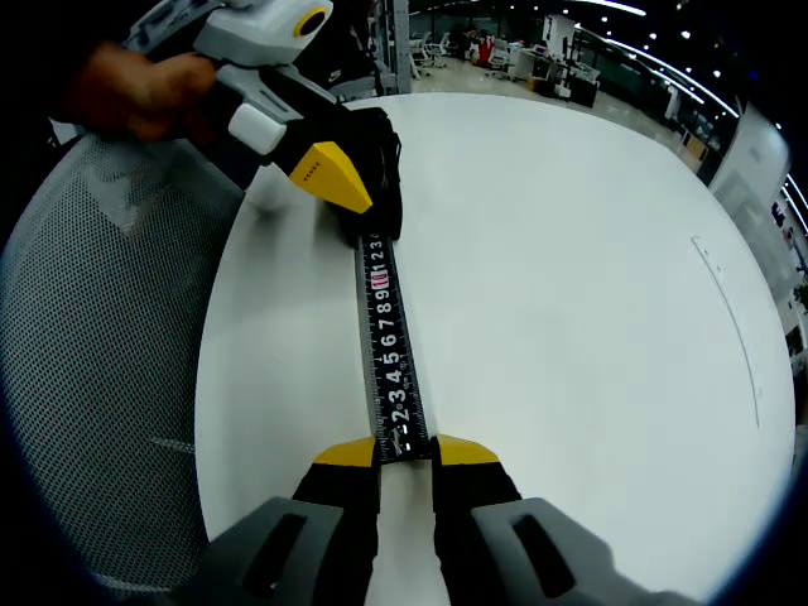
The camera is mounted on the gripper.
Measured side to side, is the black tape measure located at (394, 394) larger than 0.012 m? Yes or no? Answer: Yes.
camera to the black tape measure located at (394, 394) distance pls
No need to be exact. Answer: From the lens, the black tape measure located at (394, 394) is about 0.12 m away.
